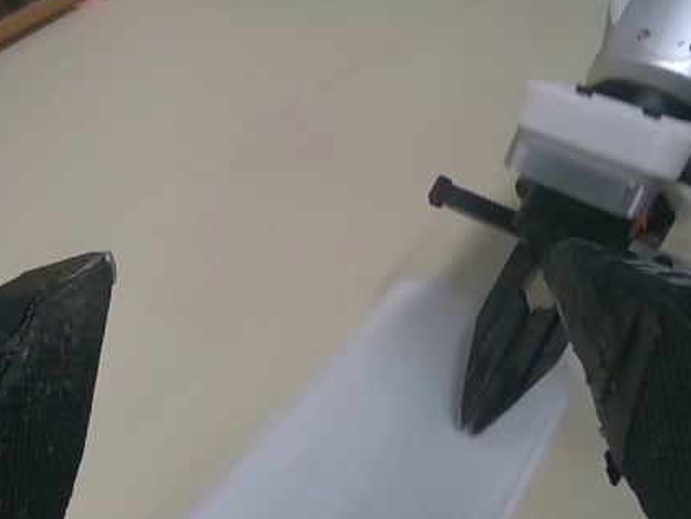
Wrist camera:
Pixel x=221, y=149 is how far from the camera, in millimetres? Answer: 420
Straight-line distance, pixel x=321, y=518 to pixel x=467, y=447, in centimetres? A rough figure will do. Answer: 7
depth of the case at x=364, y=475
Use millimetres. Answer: 265
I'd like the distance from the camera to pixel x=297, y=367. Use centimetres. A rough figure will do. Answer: 30
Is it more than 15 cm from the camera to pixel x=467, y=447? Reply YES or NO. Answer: YES
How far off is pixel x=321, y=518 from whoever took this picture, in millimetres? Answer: 252
